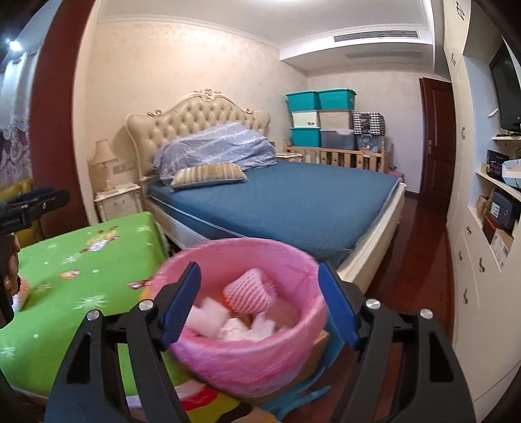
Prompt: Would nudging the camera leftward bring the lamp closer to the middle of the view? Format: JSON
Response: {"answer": "yes"}

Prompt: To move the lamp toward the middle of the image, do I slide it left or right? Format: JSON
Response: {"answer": "right"}

